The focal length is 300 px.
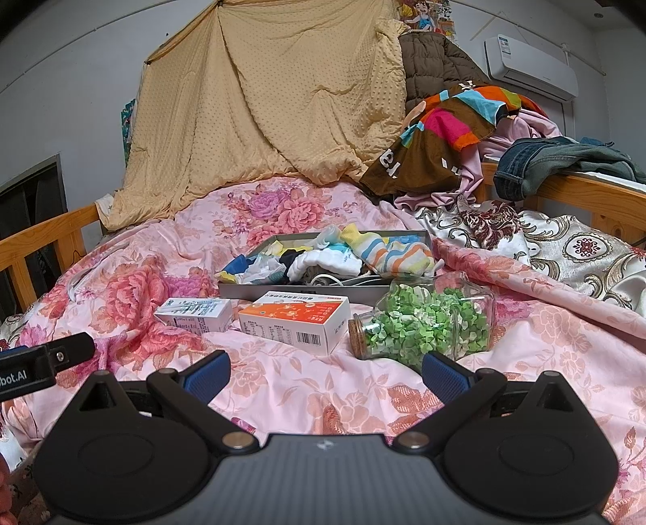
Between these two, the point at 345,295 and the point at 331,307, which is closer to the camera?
the point at 331,307

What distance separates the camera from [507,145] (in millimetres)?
618

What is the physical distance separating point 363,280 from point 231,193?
0.653 metres

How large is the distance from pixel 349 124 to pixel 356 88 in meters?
0.170

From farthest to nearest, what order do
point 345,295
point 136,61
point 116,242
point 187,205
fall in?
point 136,61 > point 187,205 > point 116,242 > point 345,295

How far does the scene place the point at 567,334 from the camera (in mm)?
249

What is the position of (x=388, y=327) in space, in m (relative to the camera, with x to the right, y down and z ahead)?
(0.067, 0.051, 0.318)

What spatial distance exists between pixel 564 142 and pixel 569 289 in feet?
1.474

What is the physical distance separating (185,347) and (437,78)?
1078 mm

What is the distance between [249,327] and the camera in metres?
0.386

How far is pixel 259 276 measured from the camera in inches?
17.49

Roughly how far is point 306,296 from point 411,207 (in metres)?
0.500

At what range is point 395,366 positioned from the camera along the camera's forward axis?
11.97 inches

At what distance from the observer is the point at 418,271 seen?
1.218ft

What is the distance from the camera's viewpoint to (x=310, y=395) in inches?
10.87

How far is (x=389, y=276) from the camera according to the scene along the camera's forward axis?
402mm

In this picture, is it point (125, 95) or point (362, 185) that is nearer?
point (362, 185)

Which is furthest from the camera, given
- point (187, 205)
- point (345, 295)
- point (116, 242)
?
point (187, 205)

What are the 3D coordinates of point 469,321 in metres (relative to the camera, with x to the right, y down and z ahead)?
(0.157, 0.045, 0.302)

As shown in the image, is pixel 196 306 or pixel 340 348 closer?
pixel 340 348

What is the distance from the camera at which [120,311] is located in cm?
36.2

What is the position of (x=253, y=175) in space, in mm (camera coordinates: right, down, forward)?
(-244, -350, 937)

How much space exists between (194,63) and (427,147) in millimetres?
1139
